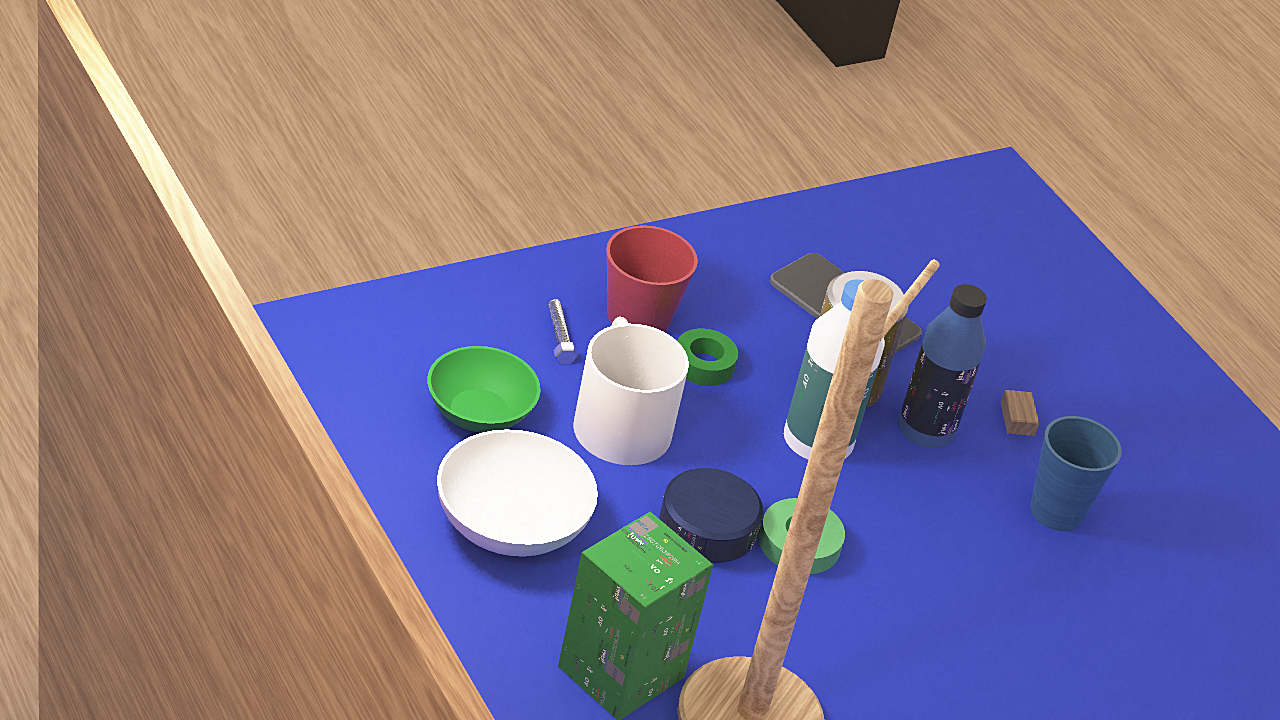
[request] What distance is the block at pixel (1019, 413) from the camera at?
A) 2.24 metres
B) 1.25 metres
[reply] A) 2.24 metres
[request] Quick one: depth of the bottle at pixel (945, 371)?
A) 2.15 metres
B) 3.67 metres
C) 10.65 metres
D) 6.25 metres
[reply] A) 2.15 metres
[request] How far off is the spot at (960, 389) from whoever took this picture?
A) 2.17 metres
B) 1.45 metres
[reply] A) 2.17 metres
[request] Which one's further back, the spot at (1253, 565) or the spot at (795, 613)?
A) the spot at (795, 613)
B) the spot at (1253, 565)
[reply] B) the spot at (1253, 565)
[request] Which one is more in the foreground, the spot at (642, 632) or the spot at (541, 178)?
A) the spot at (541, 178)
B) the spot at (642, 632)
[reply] B) the spot at (642, 632)
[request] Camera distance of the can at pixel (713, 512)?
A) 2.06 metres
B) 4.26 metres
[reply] A) 2.06 metres
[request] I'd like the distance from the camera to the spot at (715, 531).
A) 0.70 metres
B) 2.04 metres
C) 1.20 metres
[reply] B) 2.04 metres
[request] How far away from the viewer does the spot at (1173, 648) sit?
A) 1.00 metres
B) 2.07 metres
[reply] B) 2.07 metres
